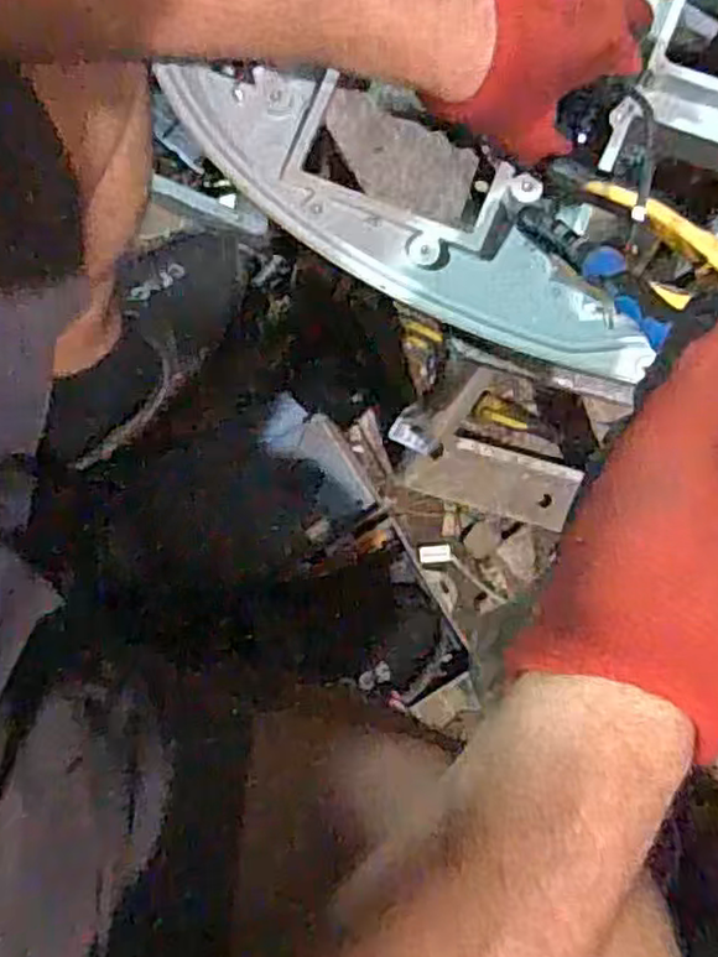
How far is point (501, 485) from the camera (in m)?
0.79
